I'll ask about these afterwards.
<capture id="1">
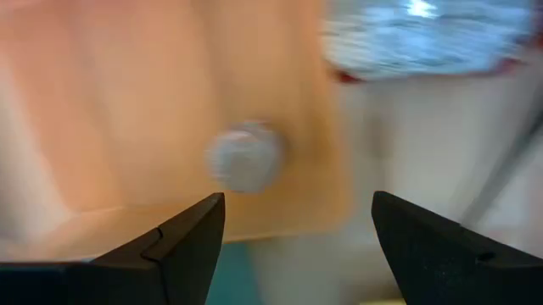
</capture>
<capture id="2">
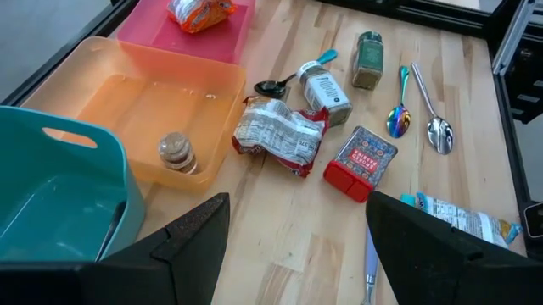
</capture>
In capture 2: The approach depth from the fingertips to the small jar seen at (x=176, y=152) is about 22 cm.
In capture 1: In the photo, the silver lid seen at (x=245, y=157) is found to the left of the gripper.
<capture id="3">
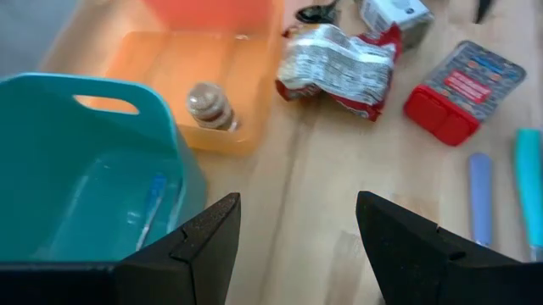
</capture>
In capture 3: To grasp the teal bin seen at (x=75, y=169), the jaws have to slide left.
